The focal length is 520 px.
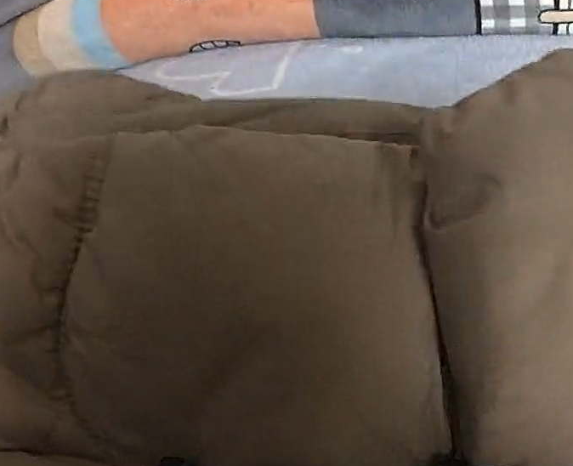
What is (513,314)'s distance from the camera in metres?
0.09

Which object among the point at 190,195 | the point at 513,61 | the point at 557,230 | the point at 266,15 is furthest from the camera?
the point at 266,15

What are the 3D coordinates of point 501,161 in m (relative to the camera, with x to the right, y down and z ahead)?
(0.040, -0.015, 0.093)

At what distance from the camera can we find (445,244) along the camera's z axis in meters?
0.10

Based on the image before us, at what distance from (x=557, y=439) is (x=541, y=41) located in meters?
0.35

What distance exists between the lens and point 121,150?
0.386 feet

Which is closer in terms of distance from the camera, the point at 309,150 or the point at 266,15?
the point at 309,150

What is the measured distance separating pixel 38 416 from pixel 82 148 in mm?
65

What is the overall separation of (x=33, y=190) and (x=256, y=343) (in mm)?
67

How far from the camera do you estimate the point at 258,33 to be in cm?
38.4

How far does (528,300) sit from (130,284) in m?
0.08

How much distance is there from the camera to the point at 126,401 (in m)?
0.10

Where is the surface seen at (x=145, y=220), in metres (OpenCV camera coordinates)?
(-0.030, -0.003, 0.109)

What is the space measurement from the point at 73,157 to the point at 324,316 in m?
0.07

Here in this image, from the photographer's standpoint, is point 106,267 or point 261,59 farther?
point 261,59

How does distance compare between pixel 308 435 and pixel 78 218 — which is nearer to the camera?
pixel 308 435

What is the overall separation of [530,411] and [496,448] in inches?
0.41

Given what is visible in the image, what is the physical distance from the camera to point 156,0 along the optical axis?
373mm

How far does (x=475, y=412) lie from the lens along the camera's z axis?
88mm

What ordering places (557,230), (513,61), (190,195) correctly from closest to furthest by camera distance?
(557,230), (190,195), (513,61)

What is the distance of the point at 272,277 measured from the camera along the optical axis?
0.330ft

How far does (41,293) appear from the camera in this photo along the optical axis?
11.1 cm

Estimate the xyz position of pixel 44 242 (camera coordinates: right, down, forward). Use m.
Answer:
(-0.057, 0.000, 0.114)
